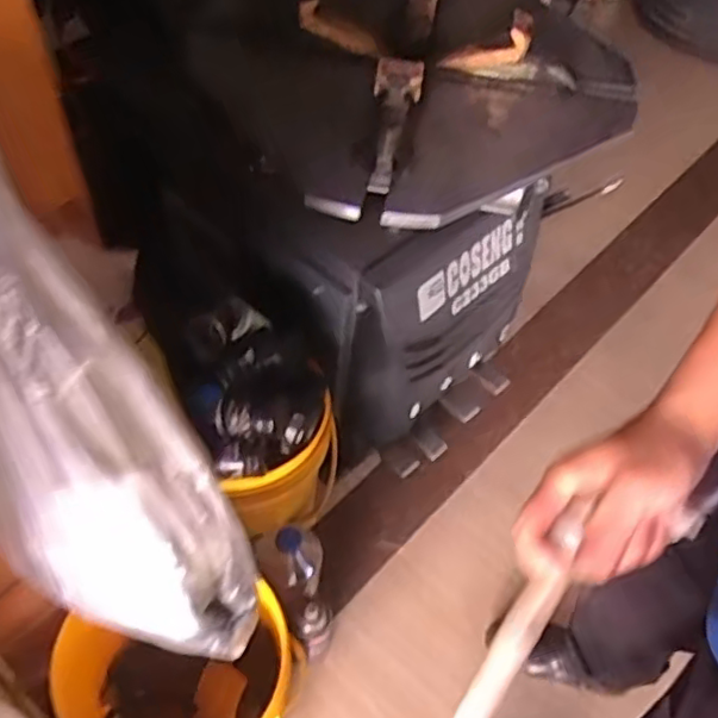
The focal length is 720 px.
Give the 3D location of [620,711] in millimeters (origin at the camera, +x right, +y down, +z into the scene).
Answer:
(437, 593, 1148)

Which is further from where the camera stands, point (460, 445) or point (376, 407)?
point (460, 445)

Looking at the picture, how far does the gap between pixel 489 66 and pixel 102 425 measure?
2.618 ft

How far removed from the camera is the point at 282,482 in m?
1.061

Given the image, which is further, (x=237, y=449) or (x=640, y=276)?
(x=640, y=276)

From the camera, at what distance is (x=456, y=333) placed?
124.5cm

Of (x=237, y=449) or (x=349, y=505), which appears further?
(x=349, y=505)

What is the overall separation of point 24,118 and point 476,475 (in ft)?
3.917

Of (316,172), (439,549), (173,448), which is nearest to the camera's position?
(173,448)

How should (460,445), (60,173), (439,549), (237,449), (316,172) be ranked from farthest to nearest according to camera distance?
(460,445) → (439,549) → (316,172) → (237,449) → (60,173)

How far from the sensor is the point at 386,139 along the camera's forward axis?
0.911 metres

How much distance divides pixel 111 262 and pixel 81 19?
3.203ft

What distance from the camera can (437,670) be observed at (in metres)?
1.243

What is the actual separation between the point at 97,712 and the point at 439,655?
603mm

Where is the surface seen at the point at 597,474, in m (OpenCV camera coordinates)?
(0.144, 0.073, 0.437)

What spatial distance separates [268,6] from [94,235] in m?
1.132

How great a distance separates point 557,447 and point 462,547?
1.132ft

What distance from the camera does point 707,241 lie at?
199.4 cm

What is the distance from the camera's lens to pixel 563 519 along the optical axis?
432 millimetres

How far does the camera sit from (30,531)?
1.716 feet

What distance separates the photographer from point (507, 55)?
3.320ft

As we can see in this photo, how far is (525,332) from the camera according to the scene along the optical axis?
1.745 m

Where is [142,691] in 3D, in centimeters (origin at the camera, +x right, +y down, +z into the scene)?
(-34.1, 52.4, 104.6)
